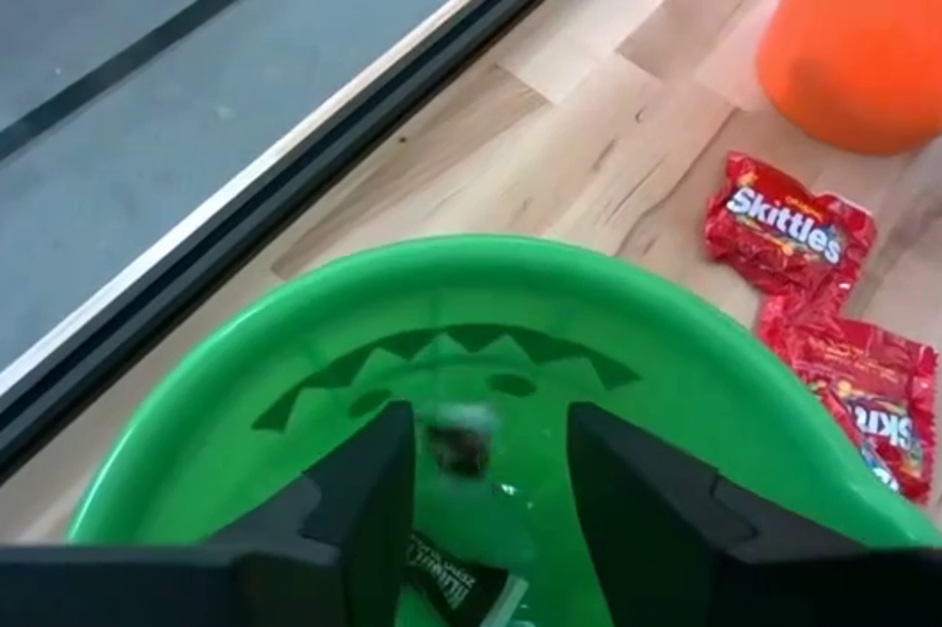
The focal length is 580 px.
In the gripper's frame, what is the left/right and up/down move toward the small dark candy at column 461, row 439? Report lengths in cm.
You'd move 0.3 cm to the left and 5.4 cm down.

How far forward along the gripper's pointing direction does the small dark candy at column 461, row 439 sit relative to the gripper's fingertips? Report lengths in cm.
8.3 cm from the fingertips.

